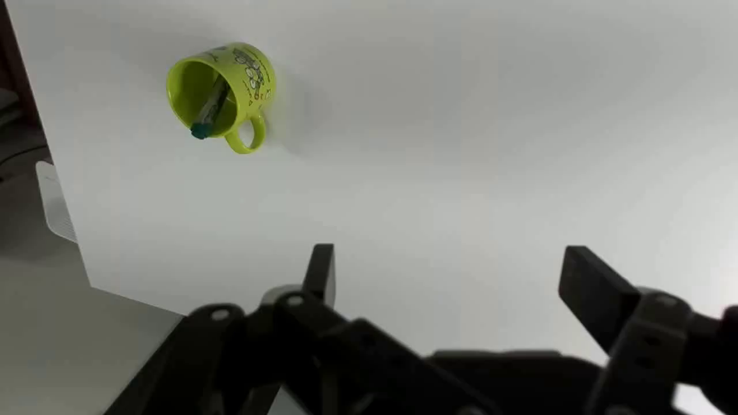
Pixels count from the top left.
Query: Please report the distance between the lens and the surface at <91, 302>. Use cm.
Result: approximately 114.5cm
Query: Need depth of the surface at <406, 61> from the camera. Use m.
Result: approximately 0.475m
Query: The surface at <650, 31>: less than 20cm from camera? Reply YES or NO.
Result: NO
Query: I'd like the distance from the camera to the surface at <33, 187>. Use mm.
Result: approximately 1520mm
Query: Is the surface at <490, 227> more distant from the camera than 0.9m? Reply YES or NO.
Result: NO
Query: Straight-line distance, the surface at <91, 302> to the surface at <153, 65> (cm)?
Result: approximately 88.0cm
